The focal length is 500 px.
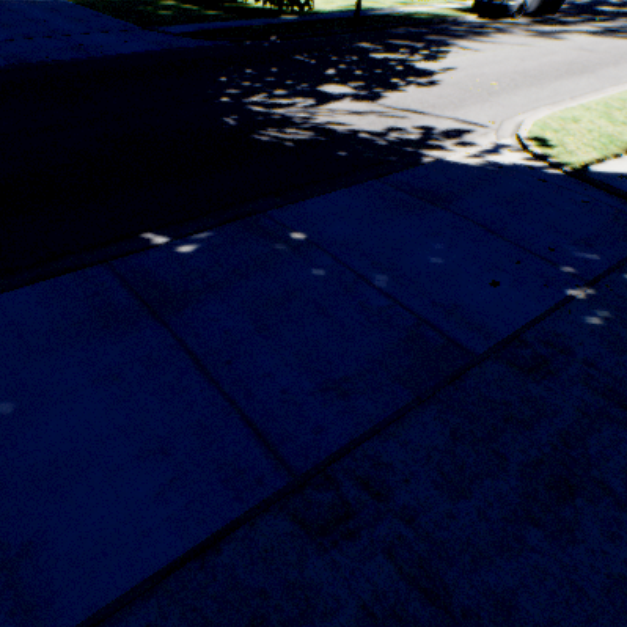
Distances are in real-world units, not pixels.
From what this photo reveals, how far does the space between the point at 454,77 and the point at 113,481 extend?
13.2m

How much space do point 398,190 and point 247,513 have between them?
210 inches

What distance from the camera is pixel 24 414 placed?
3.58 m

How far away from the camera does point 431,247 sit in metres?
6.16

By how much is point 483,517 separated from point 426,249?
131 inches

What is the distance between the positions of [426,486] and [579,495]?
1045mm

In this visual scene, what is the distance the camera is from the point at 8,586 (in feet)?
9.01

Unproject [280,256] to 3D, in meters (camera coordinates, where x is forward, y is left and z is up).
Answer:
(5.61, 0.40, 0.65)

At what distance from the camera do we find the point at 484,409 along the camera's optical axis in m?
4.33

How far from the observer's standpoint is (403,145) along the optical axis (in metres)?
8.93

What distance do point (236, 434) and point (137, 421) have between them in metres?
0.75

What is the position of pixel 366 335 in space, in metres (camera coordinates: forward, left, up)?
(4.81, -0.46, -0.19)

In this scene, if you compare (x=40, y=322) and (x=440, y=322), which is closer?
(x=40, y=322)

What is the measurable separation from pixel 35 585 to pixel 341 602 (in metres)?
1.76

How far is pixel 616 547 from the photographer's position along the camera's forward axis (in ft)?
11.7

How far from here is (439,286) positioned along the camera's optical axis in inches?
219

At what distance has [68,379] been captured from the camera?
12.7ft

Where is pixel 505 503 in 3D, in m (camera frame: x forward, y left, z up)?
(3.68, -1.26, -1.27)

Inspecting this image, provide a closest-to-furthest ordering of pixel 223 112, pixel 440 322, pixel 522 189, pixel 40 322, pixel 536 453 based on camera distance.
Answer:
pixel 536 453
pixel 40 322
pixel 440 322
pixel 522 189
pixel 223 112

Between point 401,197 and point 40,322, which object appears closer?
point 40,322

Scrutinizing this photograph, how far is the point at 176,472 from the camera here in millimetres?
3453

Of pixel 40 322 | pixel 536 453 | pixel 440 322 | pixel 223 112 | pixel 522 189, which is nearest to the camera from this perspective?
pixel 536 453

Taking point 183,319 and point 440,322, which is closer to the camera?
point 183,319
